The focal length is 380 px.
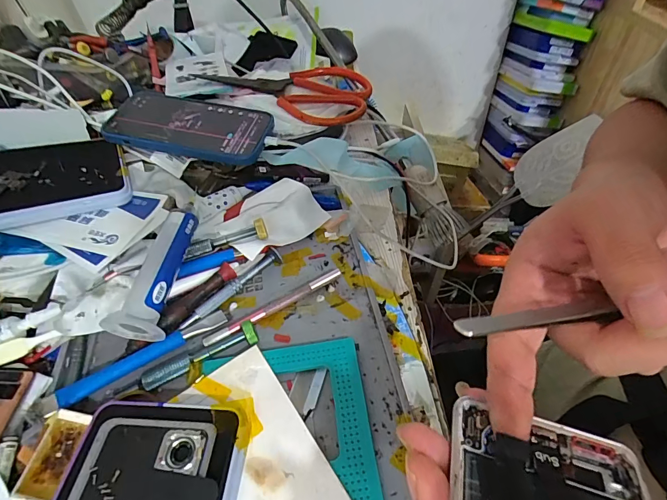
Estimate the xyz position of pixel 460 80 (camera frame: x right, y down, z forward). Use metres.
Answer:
(0.327, -0.438, 0.979)

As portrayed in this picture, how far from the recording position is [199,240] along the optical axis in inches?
13.22

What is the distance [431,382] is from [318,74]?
1.308ft

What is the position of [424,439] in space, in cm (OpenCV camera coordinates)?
(3.7, 7.7, 15.4)

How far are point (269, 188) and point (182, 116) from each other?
13.2 centimetres

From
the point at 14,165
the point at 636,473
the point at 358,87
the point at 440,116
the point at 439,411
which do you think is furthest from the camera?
the point at 440,116

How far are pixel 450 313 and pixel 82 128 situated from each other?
77.4 cm

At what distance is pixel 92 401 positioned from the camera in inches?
10.24

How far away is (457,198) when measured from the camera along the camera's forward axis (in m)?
1.02

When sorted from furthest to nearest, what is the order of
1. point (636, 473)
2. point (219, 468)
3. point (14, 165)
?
point (14, 165), point (219, 468), point (636, 473)

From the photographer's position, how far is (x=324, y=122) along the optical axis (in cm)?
42.8

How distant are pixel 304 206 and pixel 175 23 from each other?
491 mm

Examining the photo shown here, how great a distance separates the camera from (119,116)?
0.40 meters

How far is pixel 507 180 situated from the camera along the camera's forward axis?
97.8 cm

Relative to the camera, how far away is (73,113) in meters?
0.39

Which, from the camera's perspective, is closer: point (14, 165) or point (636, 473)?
point (636, 473)

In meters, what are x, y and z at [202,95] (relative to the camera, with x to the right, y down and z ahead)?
(-0.156, -0.185, 0.452)

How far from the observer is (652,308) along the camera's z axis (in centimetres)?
14.0

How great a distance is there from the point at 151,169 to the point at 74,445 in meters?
0.27

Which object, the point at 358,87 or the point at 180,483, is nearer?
the point at 180,483

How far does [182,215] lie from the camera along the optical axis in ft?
1.02

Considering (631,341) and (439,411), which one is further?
(439,411)

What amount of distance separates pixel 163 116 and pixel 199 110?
0.04 meters
